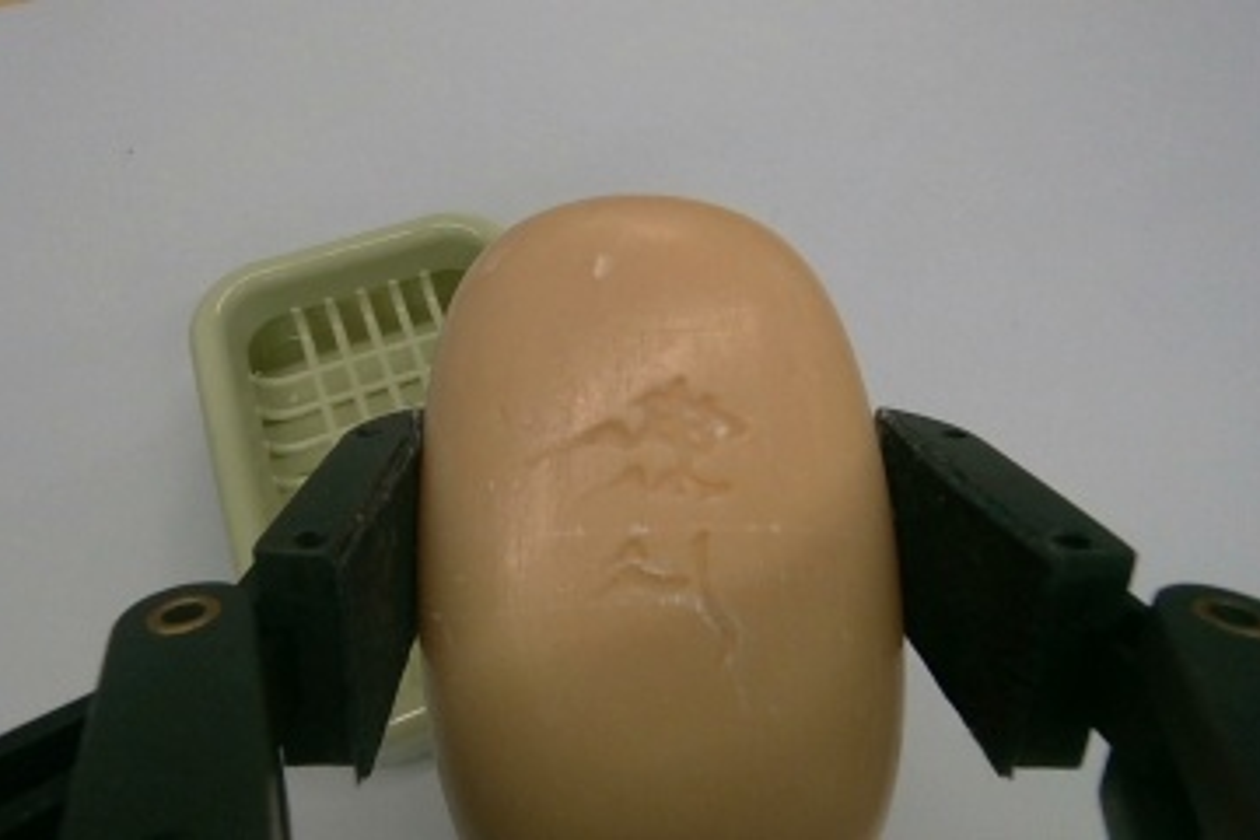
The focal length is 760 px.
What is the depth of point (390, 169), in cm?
25.0
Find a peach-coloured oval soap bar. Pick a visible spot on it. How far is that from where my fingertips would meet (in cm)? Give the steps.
Where the fingertips would meet: pixel (635, 470), depth: about 11.4 cm
Peach-coloured oval soap bar: pixel (659, 593), depth: about 7.5 cm
Forward = object depth - fingertip depth = 7.5 - 11.4 = -3.9 cm
Right of the fingertips: about -0.1 cm
Down from the fingertips: about 1.0 cm
Straight-line distance = sqrt(forward^2 + right^2 + down^2) = sqrt((-3.9)^2 + (-0.1)^2 + 1.0^2) = 4.0 cm
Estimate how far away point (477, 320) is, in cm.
9.0
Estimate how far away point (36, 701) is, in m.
0.174
